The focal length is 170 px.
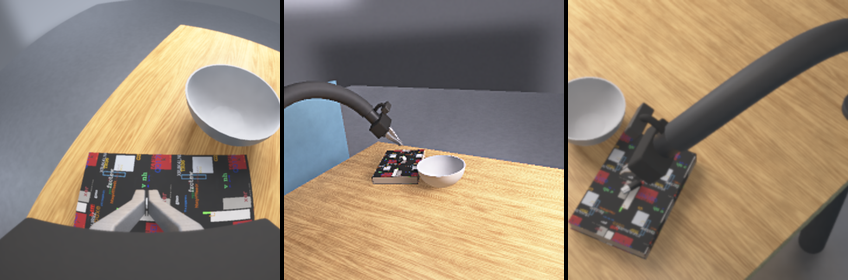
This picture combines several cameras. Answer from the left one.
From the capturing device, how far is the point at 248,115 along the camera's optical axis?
0.877 ft

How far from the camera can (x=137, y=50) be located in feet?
5.832

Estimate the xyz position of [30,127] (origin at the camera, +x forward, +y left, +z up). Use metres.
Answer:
(1.411, 1.100, 0.124)

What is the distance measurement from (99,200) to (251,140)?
8.52 inches

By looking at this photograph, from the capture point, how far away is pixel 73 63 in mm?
1897

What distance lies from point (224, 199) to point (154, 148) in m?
0.138

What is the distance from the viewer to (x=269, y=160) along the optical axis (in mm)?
223

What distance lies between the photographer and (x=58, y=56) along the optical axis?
7.085 feet

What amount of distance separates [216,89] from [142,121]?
16.0 cm

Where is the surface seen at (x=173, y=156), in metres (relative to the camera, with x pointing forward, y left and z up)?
(0.229, -0.048, -0.023)

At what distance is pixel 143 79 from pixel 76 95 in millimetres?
1323

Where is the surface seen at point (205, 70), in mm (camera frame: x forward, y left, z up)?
(269, -117, 127)

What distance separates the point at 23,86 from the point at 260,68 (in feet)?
8.585

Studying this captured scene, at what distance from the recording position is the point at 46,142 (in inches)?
49.71

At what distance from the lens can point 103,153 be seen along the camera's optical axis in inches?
9.86

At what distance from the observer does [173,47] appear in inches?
17.25

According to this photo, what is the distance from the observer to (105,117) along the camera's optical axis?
0.329 meters
